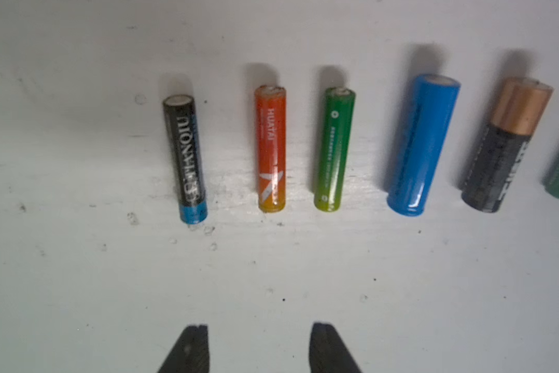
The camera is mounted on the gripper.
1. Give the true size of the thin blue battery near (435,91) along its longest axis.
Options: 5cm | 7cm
5cm
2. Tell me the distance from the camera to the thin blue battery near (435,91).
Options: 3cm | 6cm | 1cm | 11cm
11cm
